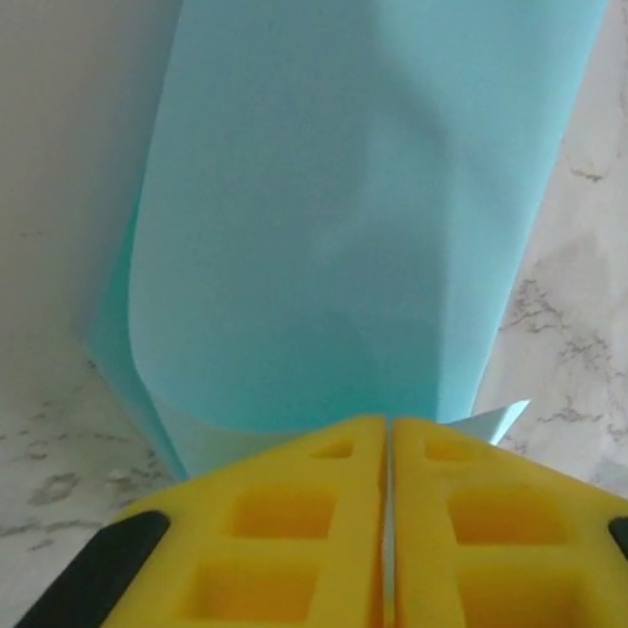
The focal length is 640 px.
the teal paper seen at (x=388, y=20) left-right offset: left: 1 millimeter
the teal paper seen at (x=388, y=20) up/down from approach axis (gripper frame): up: 53 millimeters
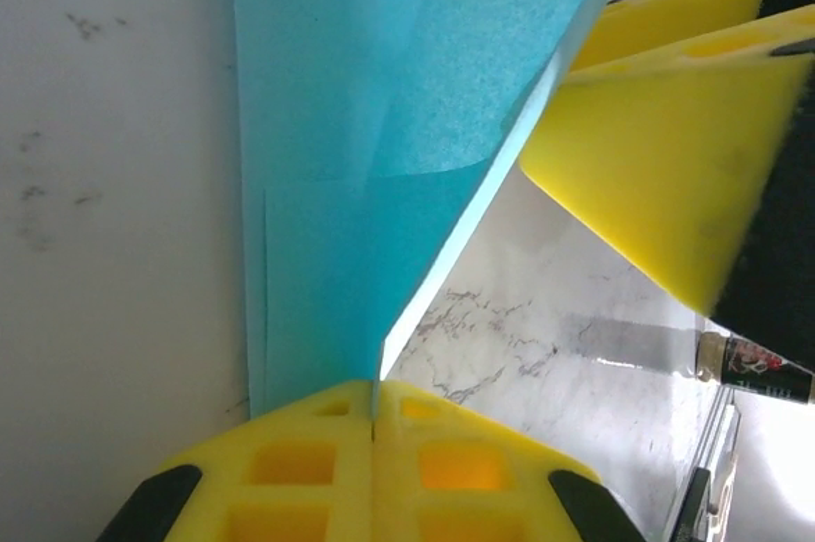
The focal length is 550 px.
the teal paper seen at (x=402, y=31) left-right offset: right: 4 millimeters
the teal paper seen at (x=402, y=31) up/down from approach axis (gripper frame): up: 59 millimeters
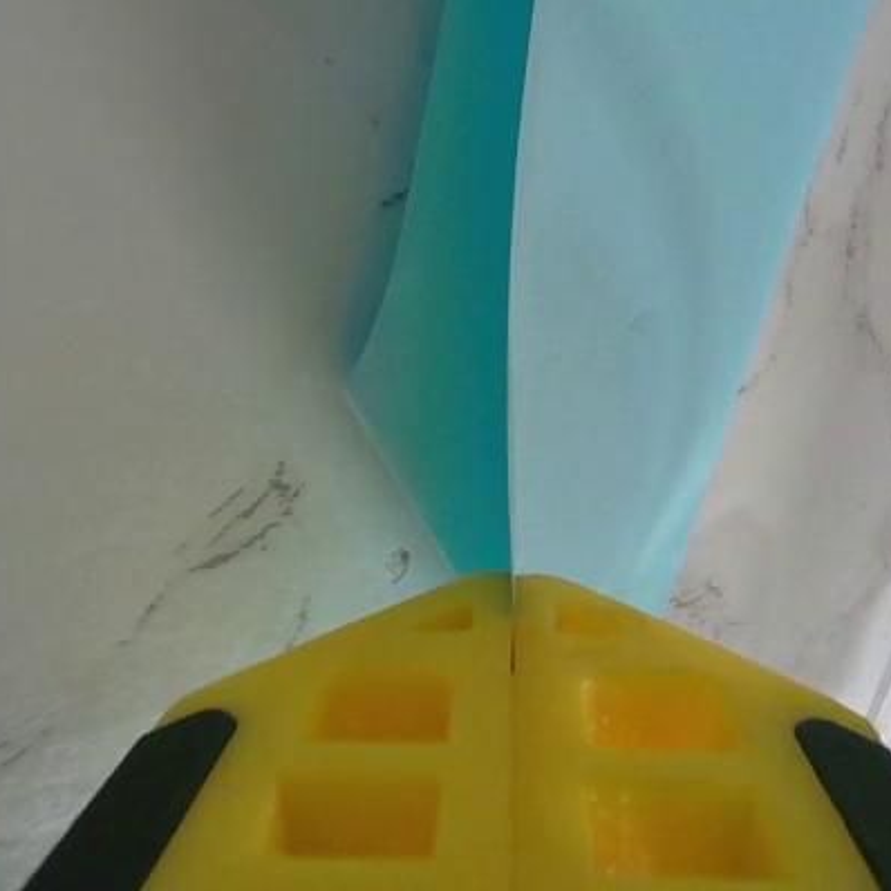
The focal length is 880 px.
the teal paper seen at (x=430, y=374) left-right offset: left: 10 millimeters
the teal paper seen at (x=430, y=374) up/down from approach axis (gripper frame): up: 21 millimeters
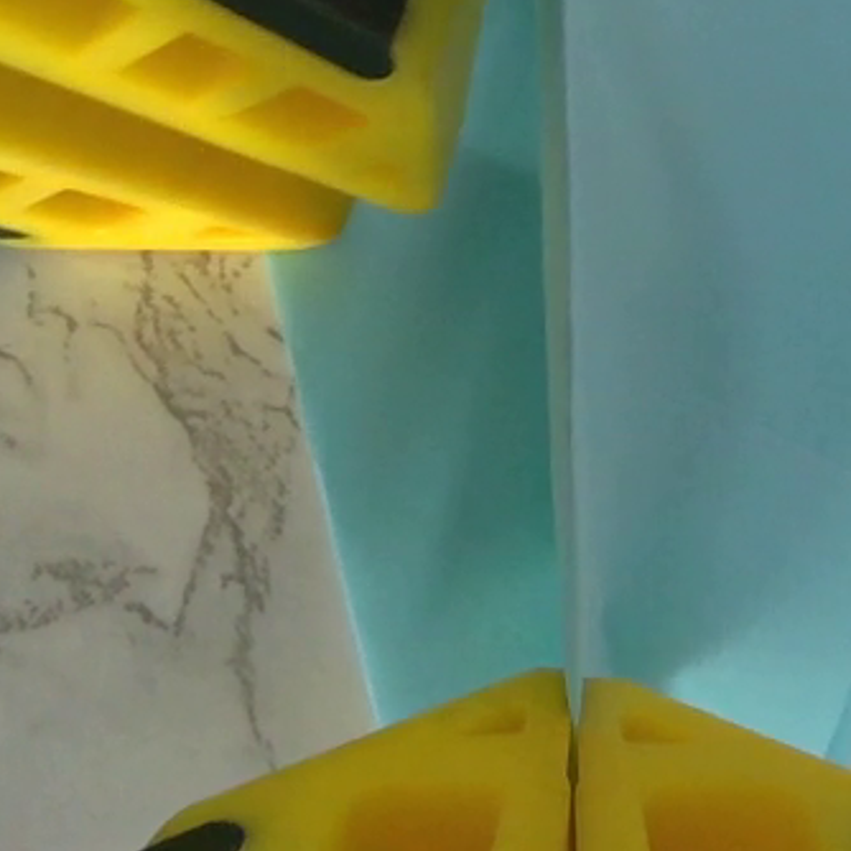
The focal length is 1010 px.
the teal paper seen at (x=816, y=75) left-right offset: right: 35 millimeters
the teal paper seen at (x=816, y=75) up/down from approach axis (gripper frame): up: 45 millimeters
